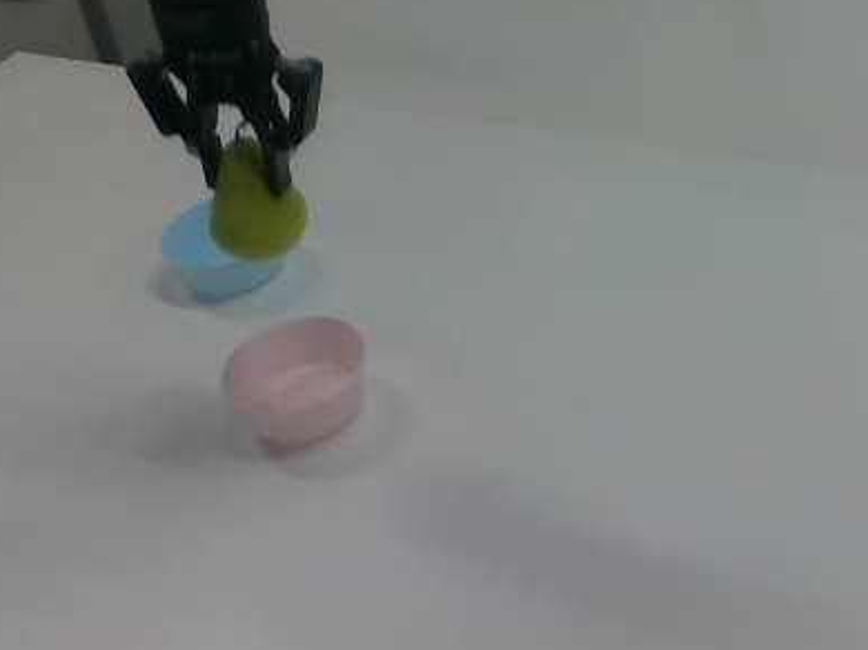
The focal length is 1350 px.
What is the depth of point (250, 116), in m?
0.939
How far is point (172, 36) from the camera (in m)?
0.897
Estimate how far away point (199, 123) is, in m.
0.959
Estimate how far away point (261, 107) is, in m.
0.951
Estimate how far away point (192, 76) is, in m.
0.931
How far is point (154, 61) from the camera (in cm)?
95.1
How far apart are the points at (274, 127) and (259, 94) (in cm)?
3.5
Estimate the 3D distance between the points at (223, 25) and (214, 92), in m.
0.068
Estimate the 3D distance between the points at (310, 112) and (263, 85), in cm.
3.9
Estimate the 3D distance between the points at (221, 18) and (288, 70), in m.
0.060
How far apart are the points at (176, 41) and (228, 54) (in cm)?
3.9
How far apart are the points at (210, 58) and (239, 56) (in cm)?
2.3
